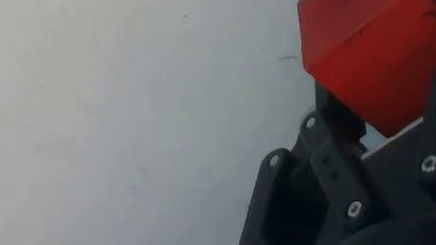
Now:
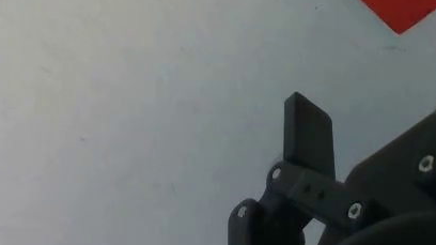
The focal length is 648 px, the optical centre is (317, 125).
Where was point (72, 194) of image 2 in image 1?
out of view
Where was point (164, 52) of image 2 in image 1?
[17, 88]
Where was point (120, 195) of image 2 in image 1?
out of view
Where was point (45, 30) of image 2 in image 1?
out of view
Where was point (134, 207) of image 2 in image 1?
out of view
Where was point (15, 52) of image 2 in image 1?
out of view
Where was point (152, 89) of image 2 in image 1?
[14, 133]
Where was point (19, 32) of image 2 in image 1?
out of view
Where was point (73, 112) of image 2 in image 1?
out of view
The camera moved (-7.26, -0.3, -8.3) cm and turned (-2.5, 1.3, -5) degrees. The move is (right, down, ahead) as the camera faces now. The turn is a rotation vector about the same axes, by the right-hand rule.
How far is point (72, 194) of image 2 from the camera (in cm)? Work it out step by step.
Same point in image 1: out of view, so can't triangulate
Estimated depth ≈ 56.1 cm
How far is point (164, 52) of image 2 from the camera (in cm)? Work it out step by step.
Same point in image 1: (17, 88)
Lens distortion: small
Corrected for the turn = (17, 88) rotated by (2.5, -1.3, 5) degrees = (3, 32)
Parallax in x = 3 - 164 = -161 px
Pixels from centre = 3 - 317 = -314 px
Depth = (focal length × move right - pixels from centre × move ahead) / parallax = (648 × (-7.26) - (-314) × (-8.3)) / (-161) = (-4704.48 - 2606.2) / (-161) = -7310.68 / (-161) = 45.4 cm
